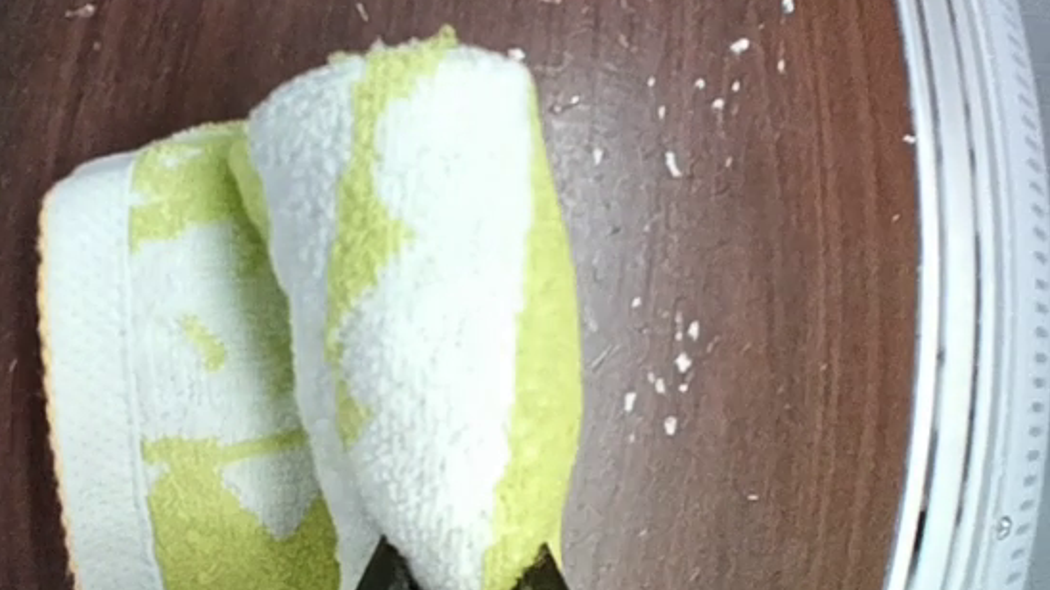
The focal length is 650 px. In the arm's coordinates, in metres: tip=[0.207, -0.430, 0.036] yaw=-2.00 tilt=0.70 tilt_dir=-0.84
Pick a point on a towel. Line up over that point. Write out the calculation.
Towel: at (309, 315)
Going straight down, the gripper lands at: (418, 519)
Error right in the image ≈ -0.026 m
Error up in the image ≈ 0.038 m
Image right, in the arm's axes = (cos(yaw), sin(yaw)) = (cos(-2.00), sin(-2.00)) = (-0.416, -0.909)
Image up, in the arm's axes = (-sin(yaw), cos(yaw)) = (0.909, -0.416)
Move = error right × image right + error up × image up = -0.026 × (-0.416, -0.909) + 0.038 × (0.909, -0.416) = (0.045, 0.008) m
Target = tip + move = (0.207, -0.430) + (0.045, 0.008) = (0.252, -0.422) m
Distance to move = √(0.045² + 0.008²) = 0.046 m
Lined up already (within 0.02 m)? 0.046 ≥ 0.02, so no
